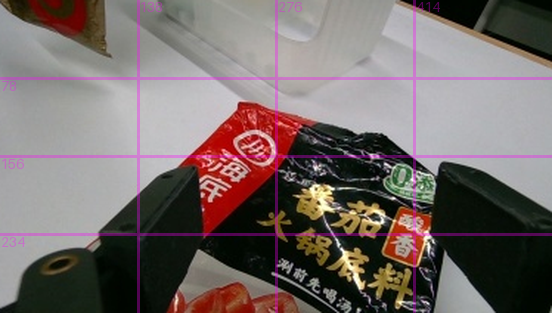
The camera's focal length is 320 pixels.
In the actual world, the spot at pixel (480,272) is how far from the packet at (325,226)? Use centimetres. 9.2
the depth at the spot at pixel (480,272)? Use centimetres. 7.3
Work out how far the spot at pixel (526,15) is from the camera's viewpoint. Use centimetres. 133.9
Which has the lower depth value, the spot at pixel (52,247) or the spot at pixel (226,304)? spot at pixel (226,304)
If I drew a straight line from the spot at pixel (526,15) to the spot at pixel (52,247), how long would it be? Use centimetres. 180.1
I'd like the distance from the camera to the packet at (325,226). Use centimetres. 16.2
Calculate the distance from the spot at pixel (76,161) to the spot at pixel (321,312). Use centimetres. 17.5
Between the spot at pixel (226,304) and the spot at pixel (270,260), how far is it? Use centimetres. 2.8
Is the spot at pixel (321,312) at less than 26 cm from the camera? Yes
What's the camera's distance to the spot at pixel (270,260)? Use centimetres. 14.1
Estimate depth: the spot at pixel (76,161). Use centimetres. 20.8
